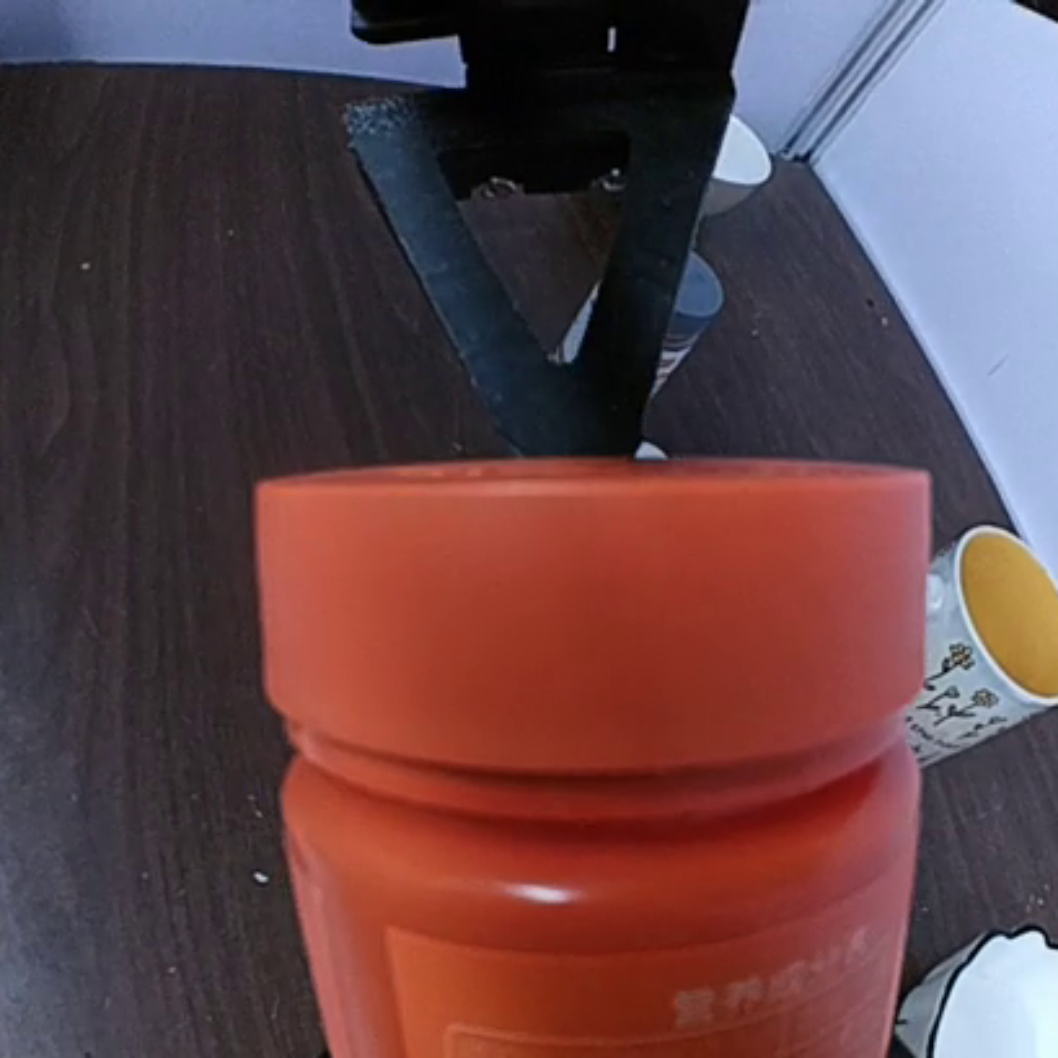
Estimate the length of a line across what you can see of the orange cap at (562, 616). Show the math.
True span ≈ 4.7 cm
Endpoints: (262, 616), (924, 616)
Apparent span = 924 - 262 = 662 px
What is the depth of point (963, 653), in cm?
34.3
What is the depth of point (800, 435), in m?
0.537
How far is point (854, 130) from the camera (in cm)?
72.8
